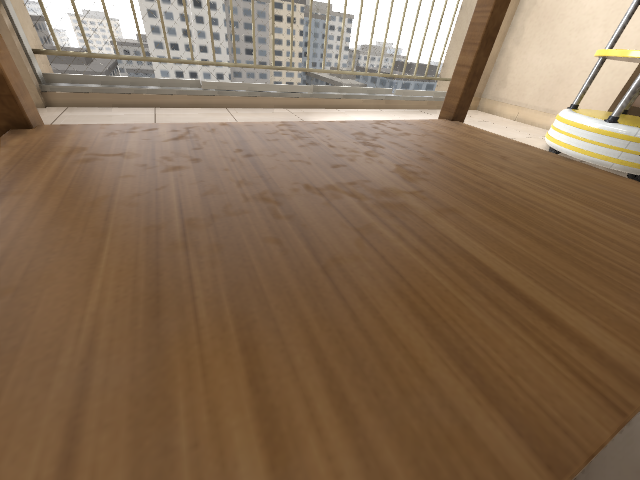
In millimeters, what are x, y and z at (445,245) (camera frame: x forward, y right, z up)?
(247, 115, -5)

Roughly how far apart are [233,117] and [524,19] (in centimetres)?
219.5

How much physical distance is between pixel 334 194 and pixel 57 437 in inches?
10.57

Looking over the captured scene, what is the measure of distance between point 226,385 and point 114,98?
66.01 inches

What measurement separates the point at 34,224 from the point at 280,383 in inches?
9.38

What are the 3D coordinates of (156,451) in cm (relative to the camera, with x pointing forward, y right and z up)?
(10.9, -6.6, -8.6)

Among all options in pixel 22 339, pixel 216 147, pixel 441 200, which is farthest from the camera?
pixel 216 147

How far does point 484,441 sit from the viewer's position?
0.12 m

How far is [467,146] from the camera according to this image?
52.9 centimetres

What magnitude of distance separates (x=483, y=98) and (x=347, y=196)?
264.1 cm

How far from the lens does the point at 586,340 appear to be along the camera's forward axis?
17.5 cm

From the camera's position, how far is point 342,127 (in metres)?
0.56

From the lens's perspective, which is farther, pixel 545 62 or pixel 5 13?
pixel 545 62

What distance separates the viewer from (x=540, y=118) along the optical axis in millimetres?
1945

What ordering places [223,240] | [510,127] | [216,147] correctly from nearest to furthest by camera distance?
[223,240], [216,147], [510,127]

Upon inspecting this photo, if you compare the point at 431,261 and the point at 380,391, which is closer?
the point at 380,391

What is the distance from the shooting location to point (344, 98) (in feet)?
5.93

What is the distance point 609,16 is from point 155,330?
8.650 ft

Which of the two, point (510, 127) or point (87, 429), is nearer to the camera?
point (87, 429)

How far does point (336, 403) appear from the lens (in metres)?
0.13

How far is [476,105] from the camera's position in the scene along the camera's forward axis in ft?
7.60

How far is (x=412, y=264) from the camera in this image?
0.22m

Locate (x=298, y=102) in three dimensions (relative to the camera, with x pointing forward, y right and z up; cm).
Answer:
(167.9, -13.4, 85.4)
